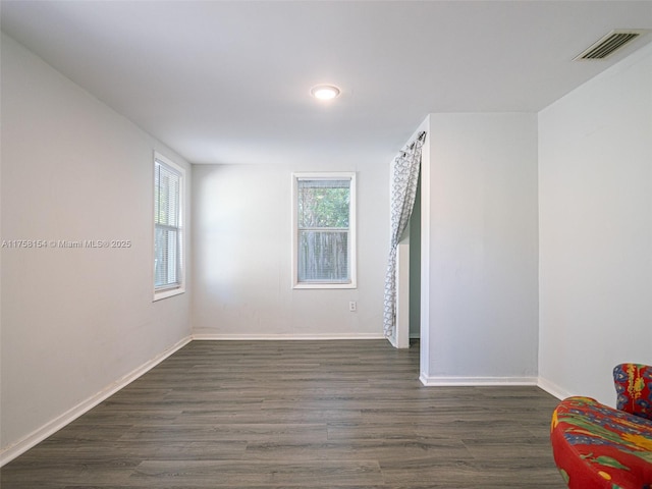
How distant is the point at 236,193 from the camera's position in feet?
15.0

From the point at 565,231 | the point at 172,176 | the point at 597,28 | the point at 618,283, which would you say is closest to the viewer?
the point at 597,28

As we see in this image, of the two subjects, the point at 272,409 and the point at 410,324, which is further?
the point at 410,324

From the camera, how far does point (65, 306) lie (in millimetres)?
2281

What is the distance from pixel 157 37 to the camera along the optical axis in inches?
72.4

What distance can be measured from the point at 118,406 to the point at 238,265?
224 centimetres

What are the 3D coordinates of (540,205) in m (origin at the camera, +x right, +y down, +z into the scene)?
(1.86, -0.34, 2.91)

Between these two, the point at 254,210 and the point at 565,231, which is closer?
the point at 565,231

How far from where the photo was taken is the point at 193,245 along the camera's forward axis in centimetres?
454

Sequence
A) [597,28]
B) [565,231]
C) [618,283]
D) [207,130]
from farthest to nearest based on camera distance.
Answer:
[207,130], [565,231], [618,283], [597,28]

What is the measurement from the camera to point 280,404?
258 centimetres

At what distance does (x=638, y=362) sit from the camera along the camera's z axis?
2027 mm

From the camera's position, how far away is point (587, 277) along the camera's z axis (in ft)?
7.84

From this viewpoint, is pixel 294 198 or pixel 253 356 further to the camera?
pixel 294 198

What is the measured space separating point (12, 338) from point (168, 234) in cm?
226

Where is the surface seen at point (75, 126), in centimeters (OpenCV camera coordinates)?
(-179, -84, 241)

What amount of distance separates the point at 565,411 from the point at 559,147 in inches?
81.6

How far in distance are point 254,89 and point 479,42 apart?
1.49 metres

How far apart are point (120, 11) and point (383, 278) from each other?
12.3 feet

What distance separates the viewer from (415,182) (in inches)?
137

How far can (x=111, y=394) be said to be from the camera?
275 centimetres

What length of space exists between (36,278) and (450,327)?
304 cm

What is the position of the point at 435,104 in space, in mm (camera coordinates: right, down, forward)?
(897, -1147, 2756)
